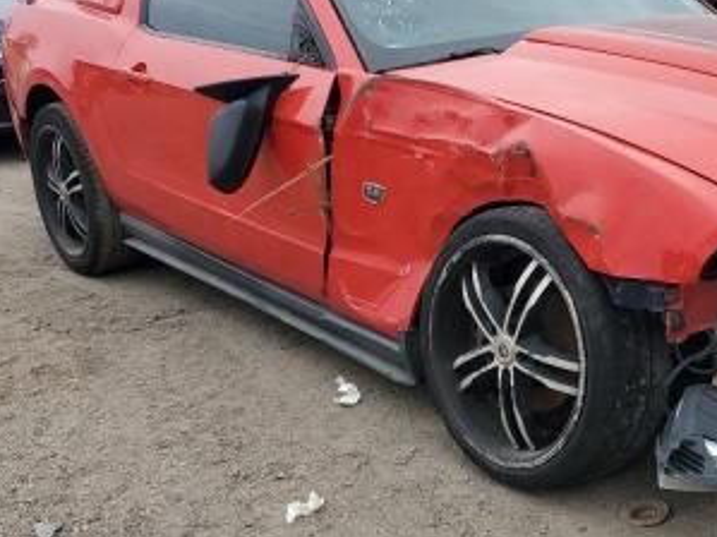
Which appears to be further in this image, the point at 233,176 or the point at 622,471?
the point at 233,176

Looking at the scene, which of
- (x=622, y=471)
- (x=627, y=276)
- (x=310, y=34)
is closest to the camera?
(x=627, y=276)

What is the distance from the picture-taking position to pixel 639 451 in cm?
316

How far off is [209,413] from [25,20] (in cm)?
267

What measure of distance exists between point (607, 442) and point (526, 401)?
360 mm

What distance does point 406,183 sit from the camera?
354cm

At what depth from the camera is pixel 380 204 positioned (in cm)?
367

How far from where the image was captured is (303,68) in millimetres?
3969

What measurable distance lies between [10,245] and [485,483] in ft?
12.6

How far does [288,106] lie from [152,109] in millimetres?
1003

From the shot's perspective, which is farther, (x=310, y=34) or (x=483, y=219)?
(x=310, y=34)

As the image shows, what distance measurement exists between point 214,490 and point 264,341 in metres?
1.17

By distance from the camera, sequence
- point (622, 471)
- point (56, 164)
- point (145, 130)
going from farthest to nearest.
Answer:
point (56, 164) → point (145, 130) → point (622, 471)

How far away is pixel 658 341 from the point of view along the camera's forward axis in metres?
2.99

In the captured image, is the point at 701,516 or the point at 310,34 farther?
the point at 310,34

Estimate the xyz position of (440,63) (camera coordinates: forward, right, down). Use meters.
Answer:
(3.70, 0.25, -0.62)

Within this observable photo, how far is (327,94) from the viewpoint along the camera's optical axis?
3819mm

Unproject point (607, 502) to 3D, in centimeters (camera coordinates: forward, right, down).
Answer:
(328, 68, 64)

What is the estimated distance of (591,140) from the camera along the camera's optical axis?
299 centimetres

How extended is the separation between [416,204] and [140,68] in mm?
1785

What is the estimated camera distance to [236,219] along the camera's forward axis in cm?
437

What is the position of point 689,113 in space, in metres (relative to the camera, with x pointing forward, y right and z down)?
(3.07, 0.84, -0.40)

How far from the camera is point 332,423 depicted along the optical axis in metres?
3.99
